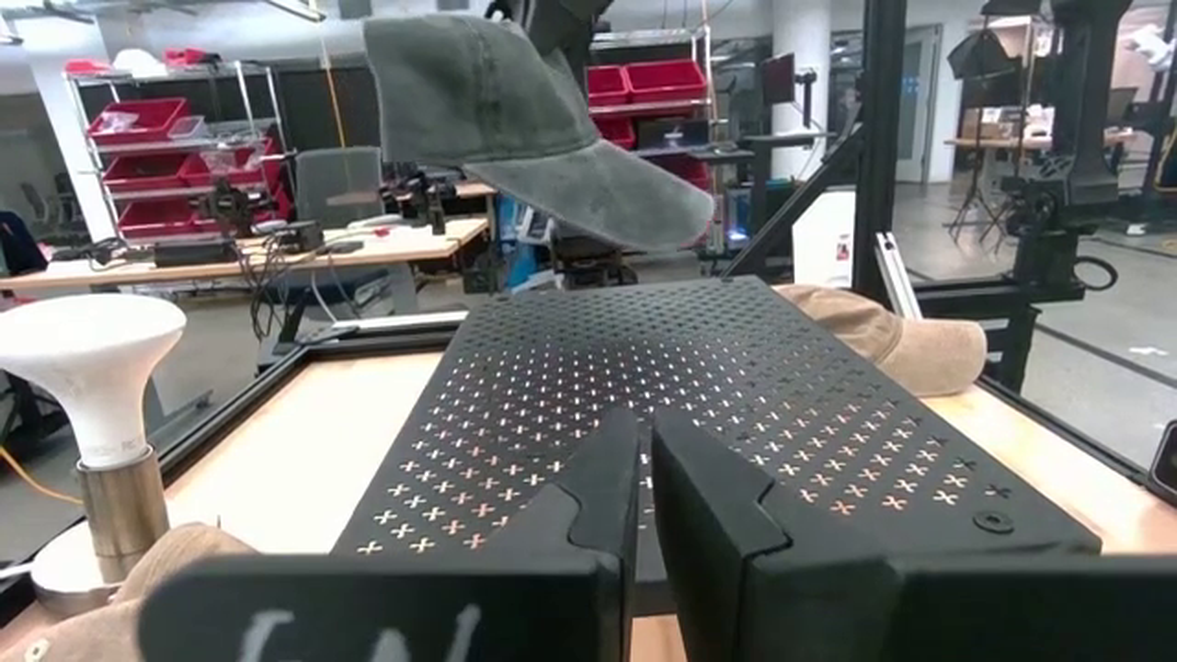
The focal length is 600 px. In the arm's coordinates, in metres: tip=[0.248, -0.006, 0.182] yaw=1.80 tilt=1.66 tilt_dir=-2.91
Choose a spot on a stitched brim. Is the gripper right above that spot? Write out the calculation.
Stitched brim: pixel (594, 186)
Spot straight below the gripper: below the image
Error right in the image ~ -0.008 m
Error up in the image ~ 0.229 m
Image right, in the arm's axes = (cos(yaw), sin(yaw)) = (cos(1.80), sin(1.80)) = (-0.227, 0.974)
Image up, in the arm's axes = (-sin(yaw), cos(yaw)) = (-0.974, -0.227)
Move = error right * image right + error up * image up = -0.008 * (-0.227, 0.974) + 0.229 * (-0.974, -0.227) = (-0.221, -0.060) m
Goal = tip + move = (0.248, -0.006) + (-0.221, -0.060) = (0.027, -0.066) m
Length of the move = sqrt((-0.221)**2 + (-0.060)**2) = 0.229 m
Lined up (within 0.02 m)? 0.229 >= 0.02, so no
